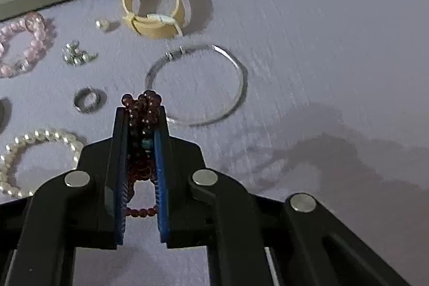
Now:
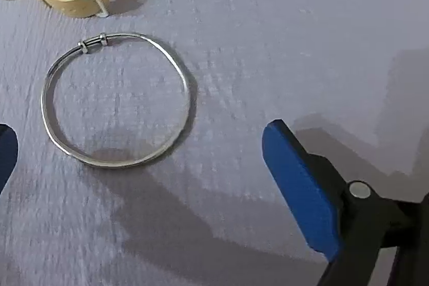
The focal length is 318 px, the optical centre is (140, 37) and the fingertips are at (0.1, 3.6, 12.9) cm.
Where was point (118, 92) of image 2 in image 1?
[196, 80]
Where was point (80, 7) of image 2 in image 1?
[163, 31]
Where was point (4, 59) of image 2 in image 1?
[110, 70]
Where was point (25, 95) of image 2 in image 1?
[131, 91]
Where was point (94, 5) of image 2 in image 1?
[173, 29]
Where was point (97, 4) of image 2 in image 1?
[175, 28]
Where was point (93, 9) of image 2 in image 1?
[172, 32]
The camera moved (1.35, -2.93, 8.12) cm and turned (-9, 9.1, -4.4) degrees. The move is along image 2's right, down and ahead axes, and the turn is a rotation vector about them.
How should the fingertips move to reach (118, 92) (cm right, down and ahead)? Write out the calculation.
Match in image 1: (196, 80)
Lens distortion: small
Corrected for the turn = (196, 80) rotated by (9, -9.1, 4.4) degrees = (143, 32)
Disparity in y = 32 − 92 = -60 px
Pixels from centre = 32 − 37 = -5 px
Depth = (focal length × move down − pixels from centre × move ahead) / disparity = (318 × (-2.93) − (-5) × 8.12) / (-60) = (-931.74 − (-40.6)) / (-60) = -891.14 / (-60) = 14.9 cm
Right of the camera = (x − centre x) × depth / focal length = (118 − 140) × 14.9 / 318 = -1.0 cm
Down from the camera = (y − centre y) × depth / focal length = (92 − 37) × 14.9 / 318 = 2.6 cm
Offset = (right, down, depth) − fingertips = (-1.0, 2.6, 14.9) − (0.1, 3.6, 12.9) = (-1.1, -1.0, 2.0) cm
Would the fingertips close on that exact spot? no
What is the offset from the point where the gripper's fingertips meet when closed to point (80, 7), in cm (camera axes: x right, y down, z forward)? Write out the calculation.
Match in image 1: (163, 31)
Lens distortion: small
Corrected for the turn = (163, 31) rotated by (9, -9.1, 4.4) degrees = (115, -20)
Disparity in x = 115 − 80 = 35 px
Pixels from centre = 115 − 140 = -25 px
Depth = (focal length × move right − pixels from centre × move ahead) / disparity = (318 × 1.35 − (-25) × 8.12) / 35 = (429.3 − (-203)) / 35 = 632.3 / 35 = 18.1 cm
Right of the camera = (x − centre x) × depth / focal length = (80 − 140) × 18.1 / 318 = -3.4 cm
Down from the camera = (y − centre y) × depth / focal length = (7 − 37) × 18.1 / 318 = -1.7 cm
Offset = (right, down, depth) − fingertips = (-3.4, -1.7, 18.1) − (0.1, 3.6, 12.9) = (-3.5, -5.3, 5.2) cm
Would the fingertips close on that exact spot? no
